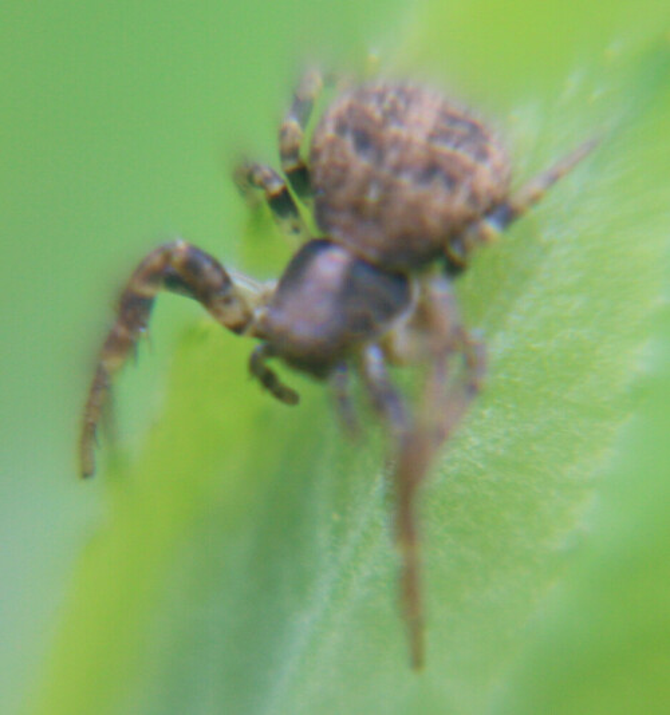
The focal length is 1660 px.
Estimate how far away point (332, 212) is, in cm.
3.3
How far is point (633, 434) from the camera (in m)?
0.024
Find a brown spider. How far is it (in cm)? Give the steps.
Location: (358, 272)
Endpoints: (414, 666), (430, 91)
Apparent size = √((430 - 414)² + (666 - 91)²) = 575 px
True size ≈ 1.1 cm
Depth = focal length × true size / apparent size = 1660 × 1.1 / 575 = 3.2 cm
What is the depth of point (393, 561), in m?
0.027
